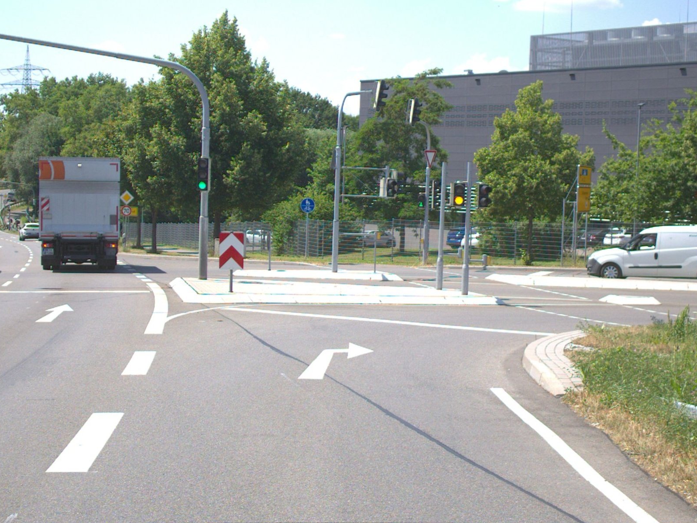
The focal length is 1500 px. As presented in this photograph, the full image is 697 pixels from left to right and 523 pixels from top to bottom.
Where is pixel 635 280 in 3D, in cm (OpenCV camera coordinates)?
(854, 57, 4469)

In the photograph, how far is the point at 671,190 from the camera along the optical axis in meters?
66.6

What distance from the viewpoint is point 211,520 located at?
306 inches

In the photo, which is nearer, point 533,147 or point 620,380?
point 620,380

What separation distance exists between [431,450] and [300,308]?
690 inches

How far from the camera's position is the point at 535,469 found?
9642 millimetres

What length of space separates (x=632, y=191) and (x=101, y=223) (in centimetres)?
3718

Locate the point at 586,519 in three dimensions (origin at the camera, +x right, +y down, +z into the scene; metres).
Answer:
(1.27, 1.36, 7.98)

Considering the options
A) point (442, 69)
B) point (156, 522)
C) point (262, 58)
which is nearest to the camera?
point (156, 522)

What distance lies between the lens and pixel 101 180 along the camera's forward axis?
46681mm

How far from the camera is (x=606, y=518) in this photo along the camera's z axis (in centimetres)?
806

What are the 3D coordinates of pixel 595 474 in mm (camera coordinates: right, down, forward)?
(1555, 1331, 9435)

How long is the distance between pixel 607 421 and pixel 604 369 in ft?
6.43

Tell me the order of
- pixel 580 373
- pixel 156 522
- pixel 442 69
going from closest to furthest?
1. pixel 156 522
2. pixel 580 373
3. pixel 442 69

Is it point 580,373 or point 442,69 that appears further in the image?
point 442,69

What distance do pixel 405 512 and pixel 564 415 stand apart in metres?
4.35

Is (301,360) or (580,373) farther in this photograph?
(301,360)

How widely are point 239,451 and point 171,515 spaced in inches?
89.0

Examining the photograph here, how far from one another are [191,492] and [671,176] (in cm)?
5997

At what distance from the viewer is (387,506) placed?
822 cm

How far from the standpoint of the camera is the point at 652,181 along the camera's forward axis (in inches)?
2601

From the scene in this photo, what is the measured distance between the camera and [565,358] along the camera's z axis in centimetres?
1613

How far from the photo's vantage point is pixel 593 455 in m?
10.2
